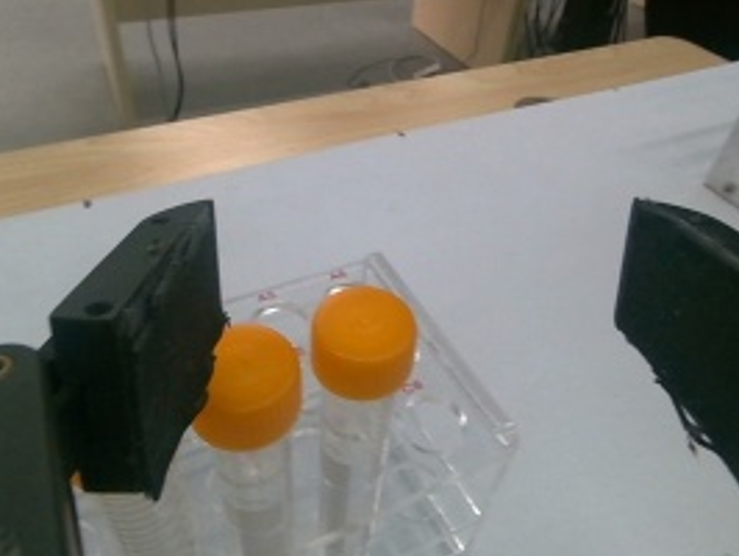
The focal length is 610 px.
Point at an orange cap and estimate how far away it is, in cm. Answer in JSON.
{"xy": [365, 321], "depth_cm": 11.6}
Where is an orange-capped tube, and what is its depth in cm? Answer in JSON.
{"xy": [245, 421], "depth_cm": 10.3}
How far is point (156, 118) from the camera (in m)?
1.62
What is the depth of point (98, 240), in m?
0.31
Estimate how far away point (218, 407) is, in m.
0.10
